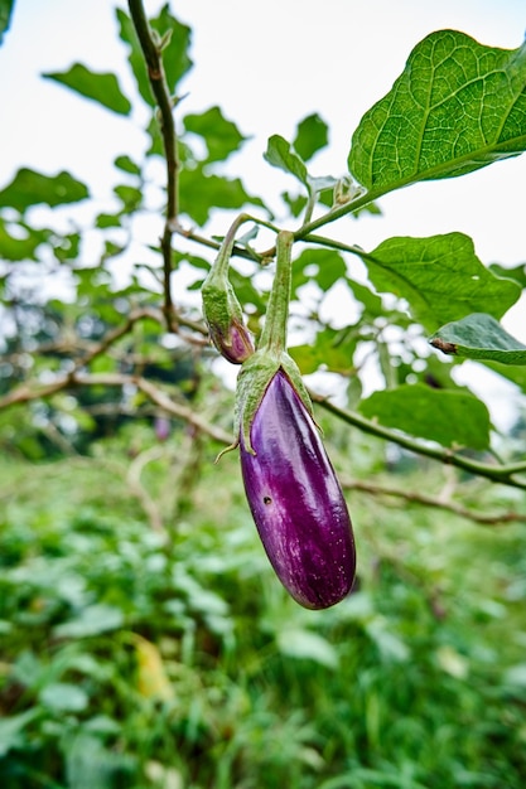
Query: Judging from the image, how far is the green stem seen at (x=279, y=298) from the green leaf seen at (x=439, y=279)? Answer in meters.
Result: 0.109 m
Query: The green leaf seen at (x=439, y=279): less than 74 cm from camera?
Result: Yep
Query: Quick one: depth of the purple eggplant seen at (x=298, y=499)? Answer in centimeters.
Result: 30.5 cm
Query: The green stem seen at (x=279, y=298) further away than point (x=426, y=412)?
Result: Nope
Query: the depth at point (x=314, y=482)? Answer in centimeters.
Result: 30.7 cm
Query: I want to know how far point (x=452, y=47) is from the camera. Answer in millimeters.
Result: 296 mm
